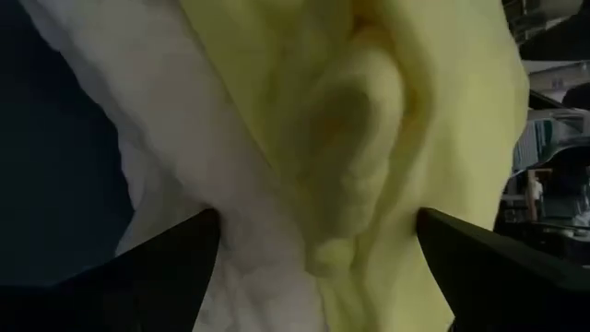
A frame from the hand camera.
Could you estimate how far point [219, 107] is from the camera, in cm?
9.8 cm
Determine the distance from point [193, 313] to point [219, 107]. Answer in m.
0.063 m
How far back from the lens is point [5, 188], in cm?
9.6 cm
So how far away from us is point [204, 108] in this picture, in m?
0.098 m
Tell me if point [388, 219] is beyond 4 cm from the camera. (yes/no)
yes
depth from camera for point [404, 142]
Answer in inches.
4.0 in
